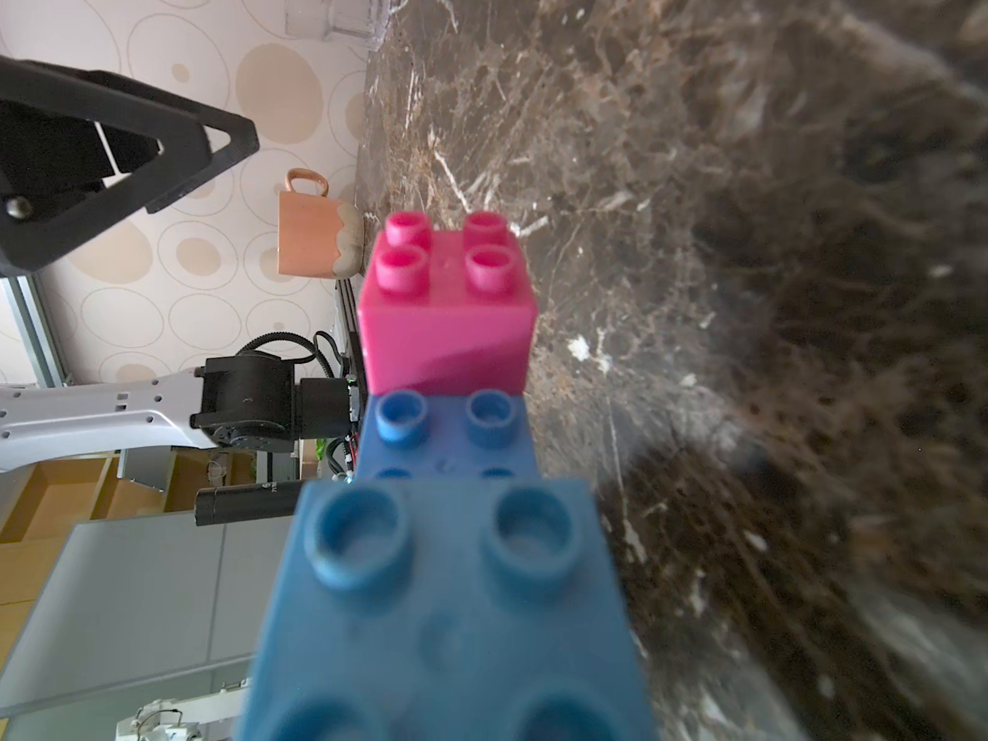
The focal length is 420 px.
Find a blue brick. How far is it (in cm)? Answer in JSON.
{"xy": [423, 436], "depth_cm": 7.1}
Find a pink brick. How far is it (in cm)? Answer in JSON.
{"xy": [448, 304], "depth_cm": 7.2}
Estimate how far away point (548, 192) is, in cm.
15.5
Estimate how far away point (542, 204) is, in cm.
15.8
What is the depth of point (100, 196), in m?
0.15
